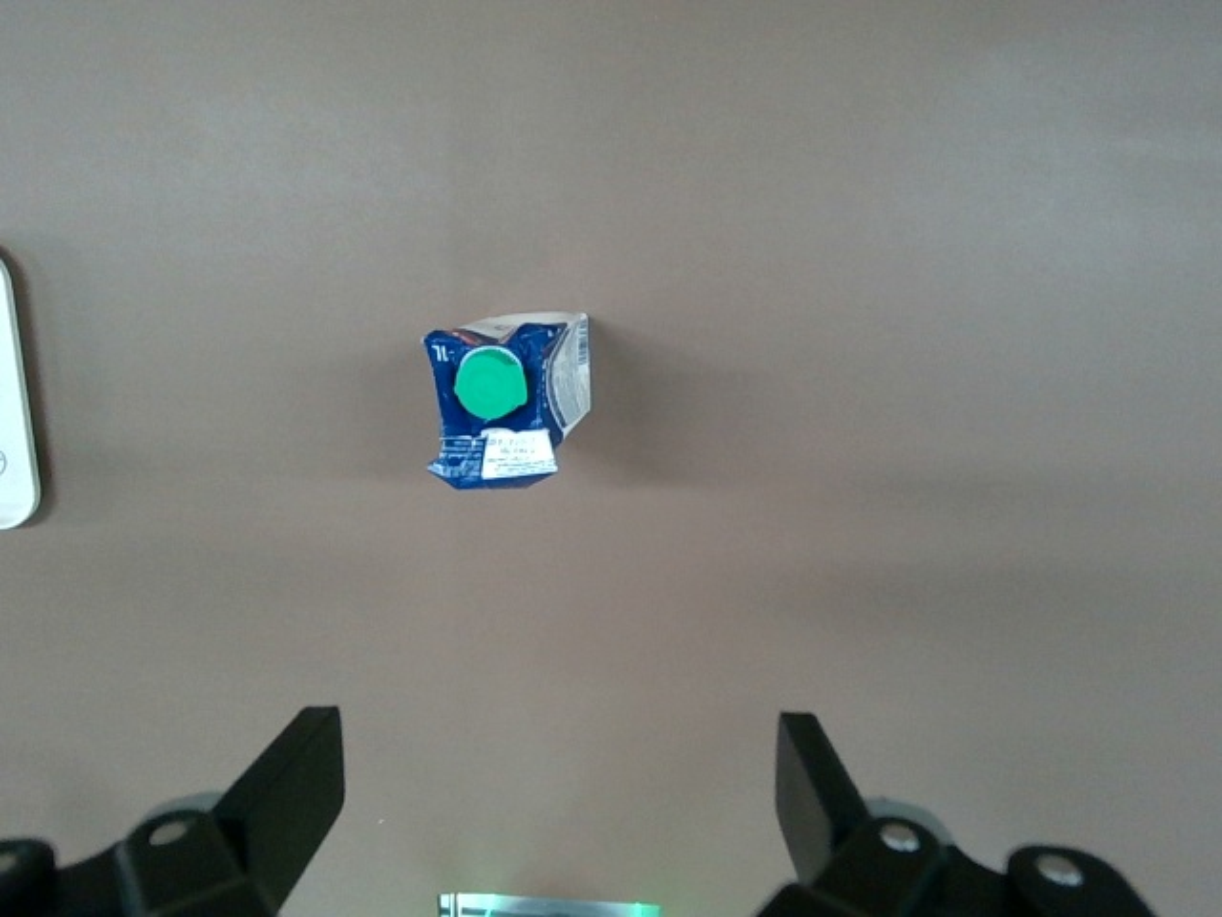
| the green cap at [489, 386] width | 3.4 centimetres |
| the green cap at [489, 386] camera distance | 34.3 centimetres |
